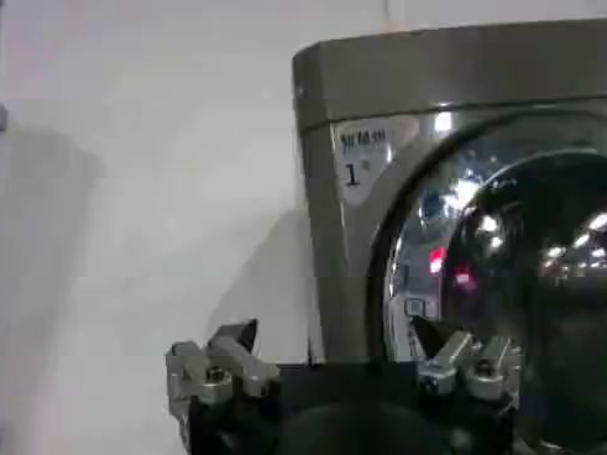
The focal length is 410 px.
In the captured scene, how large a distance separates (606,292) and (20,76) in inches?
82.85

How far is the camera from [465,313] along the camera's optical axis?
61.9 centimetres

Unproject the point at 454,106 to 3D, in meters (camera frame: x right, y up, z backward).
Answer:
(0.228, 0.182, -0.607)

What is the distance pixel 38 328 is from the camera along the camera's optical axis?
1426 millimetres

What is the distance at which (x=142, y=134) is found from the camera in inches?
64.85

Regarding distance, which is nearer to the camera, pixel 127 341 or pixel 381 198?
pixel 381 198

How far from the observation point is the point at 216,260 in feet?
4.93

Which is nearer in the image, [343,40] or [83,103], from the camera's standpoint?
[343,40]

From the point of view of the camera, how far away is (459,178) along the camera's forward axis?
1.792 feet

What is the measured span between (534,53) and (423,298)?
445 mm

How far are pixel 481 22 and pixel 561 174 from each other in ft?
4.67

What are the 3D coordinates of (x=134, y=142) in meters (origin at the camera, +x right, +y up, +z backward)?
(-0.665, 0.333, -1.636)

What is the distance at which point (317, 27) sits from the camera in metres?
1.79

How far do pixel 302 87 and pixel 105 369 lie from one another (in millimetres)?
1214

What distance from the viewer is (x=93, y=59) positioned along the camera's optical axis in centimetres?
174.7

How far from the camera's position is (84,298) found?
1.46 meters

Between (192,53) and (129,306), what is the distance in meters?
1.07

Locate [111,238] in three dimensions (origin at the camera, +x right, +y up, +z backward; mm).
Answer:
(-700, -39, -1522)

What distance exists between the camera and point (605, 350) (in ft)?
1.97

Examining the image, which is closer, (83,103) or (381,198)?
(381,198)

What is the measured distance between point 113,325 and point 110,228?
14.04 inches
